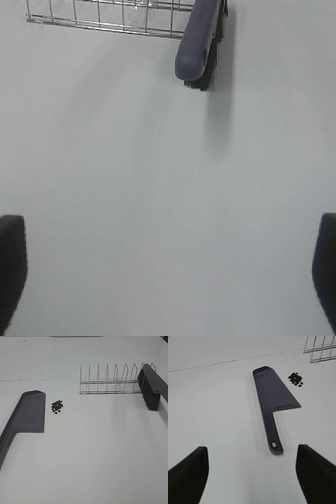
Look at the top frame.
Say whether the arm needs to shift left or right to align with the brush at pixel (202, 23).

right

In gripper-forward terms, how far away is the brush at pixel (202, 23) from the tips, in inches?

14.0 in

